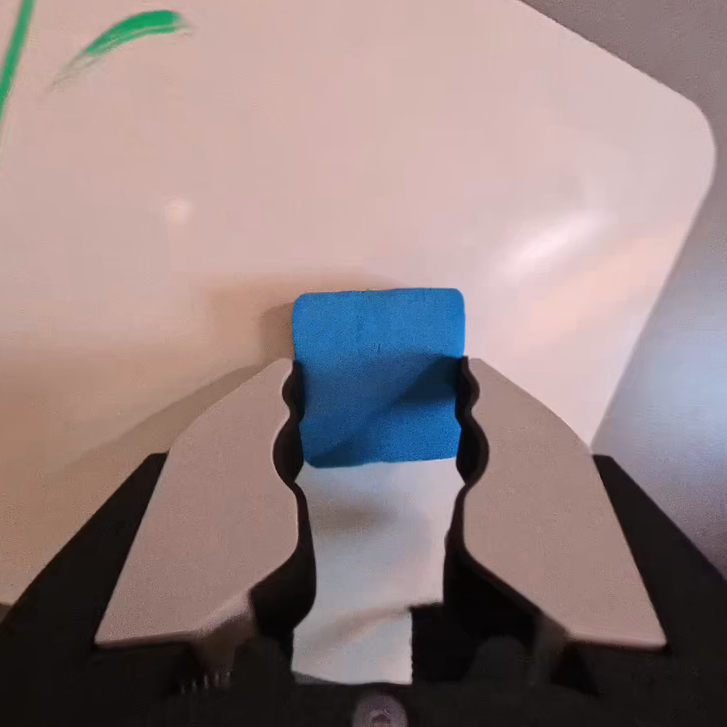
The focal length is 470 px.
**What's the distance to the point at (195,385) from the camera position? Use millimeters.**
around 151 mm

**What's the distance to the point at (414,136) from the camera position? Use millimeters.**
around 151 mm

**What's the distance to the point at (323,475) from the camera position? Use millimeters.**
around 157 mm

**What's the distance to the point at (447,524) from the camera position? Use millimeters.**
around 163 mm

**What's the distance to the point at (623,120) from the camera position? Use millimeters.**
around 158 mm

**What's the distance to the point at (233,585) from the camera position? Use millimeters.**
around 66 mm

